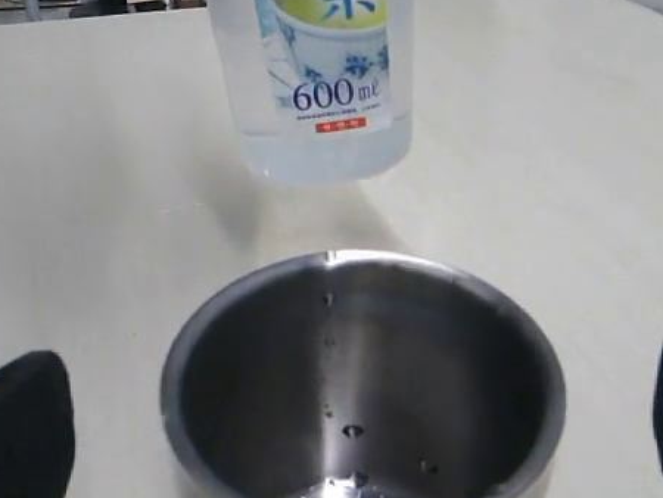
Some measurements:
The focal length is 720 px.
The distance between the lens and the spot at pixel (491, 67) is 48.0cm.
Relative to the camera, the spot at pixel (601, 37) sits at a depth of 53.0cm.
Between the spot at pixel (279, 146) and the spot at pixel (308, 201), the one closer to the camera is the spot at pixel (279, 146).
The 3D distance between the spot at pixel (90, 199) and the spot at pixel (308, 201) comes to 10.0cm.
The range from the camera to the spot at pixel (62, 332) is 26.0cm.
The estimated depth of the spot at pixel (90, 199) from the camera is 33.5cm.
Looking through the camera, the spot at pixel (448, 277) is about 16.5cm away.
